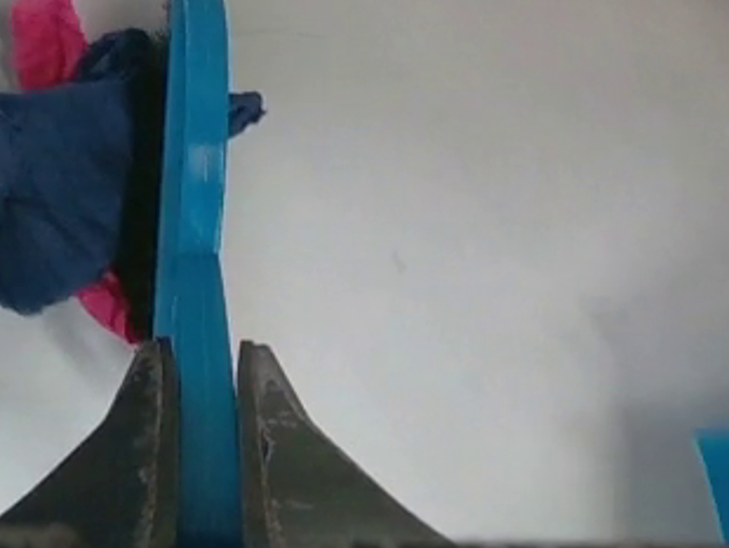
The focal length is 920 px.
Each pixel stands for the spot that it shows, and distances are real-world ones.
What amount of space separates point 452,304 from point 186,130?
0.111m

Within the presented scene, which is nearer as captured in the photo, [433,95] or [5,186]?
[5,186]

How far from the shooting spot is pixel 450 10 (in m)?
0.232

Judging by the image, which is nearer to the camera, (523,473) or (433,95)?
(433,95)

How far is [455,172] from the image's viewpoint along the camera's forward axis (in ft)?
0.795

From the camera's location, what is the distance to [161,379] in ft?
0.377

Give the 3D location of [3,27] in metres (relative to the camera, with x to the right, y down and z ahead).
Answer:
(-0.092, -0.063, 0.222)

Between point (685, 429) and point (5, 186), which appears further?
point (685, 429)

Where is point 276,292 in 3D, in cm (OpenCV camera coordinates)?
(-2.4, 0.5, 24.6)

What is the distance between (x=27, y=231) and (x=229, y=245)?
0.058 meters

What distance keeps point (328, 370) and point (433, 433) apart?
35mm

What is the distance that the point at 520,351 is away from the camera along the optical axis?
257 mm

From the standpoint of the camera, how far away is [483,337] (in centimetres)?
25.5

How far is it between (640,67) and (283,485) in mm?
182

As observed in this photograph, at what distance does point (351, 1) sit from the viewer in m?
0.229

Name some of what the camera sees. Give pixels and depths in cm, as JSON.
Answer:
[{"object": "thin blue brush", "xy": [196, 154], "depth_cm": 16.0}, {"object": "mint table", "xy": [523, 130], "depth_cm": 24.1}]

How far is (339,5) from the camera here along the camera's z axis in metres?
0.229

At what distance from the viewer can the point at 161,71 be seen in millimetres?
215
